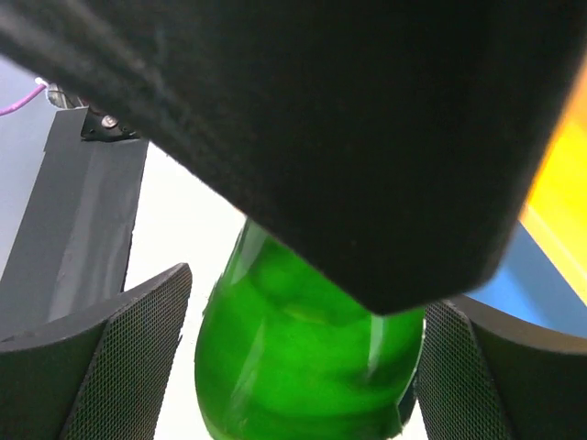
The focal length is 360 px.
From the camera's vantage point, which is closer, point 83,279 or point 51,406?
point 51,406

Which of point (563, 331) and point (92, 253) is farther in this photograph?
point (92, 253)

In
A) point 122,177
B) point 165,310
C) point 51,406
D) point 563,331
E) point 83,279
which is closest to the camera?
point 51,406

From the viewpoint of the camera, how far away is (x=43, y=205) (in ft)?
1.230

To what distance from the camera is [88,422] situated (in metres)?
0.076

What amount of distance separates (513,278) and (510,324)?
24.9 cm

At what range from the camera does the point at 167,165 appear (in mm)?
389

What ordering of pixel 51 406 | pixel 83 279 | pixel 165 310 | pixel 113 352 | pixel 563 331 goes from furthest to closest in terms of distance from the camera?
1. pixel 83 279
2. pixel 563 331
3. pixel 165 310
4. pixel 113 352
5. pixel 51 406

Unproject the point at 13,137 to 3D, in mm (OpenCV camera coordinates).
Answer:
(-336, -104, 426)

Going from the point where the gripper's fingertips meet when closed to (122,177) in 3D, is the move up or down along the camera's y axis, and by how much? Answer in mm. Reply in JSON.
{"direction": "up", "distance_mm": 69}

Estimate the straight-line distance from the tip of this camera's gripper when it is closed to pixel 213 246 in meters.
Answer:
0.203

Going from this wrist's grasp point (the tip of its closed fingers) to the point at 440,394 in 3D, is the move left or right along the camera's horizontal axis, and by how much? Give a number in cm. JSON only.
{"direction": "right", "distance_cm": 4.2}

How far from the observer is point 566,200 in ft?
0.578

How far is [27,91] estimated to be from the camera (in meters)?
0.464

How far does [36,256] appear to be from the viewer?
347mm

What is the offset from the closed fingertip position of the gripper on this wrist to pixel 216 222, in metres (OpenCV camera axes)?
(-0.073, -0.021, 0.201)

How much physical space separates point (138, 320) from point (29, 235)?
34.2 cm

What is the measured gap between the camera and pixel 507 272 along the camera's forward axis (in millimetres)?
297

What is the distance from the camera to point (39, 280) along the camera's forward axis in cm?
33.4

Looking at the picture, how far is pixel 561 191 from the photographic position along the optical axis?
17.9cm

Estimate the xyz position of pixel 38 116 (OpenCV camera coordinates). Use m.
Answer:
(-0.316, -0.132, 0.440)

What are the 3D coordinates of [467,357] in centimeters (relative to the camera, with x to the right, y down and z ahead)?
(4.1, 3.1, 8.4)

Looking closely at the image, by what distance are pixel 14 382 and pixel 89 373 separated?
0.84 inches

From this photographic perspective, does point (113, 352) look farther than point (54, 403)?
Yes

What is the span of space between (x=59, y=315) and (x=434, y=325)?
13.07 inches

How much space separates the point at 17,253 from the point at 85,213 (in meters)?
0.072

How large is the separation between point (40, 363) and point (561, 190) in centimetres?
21.8
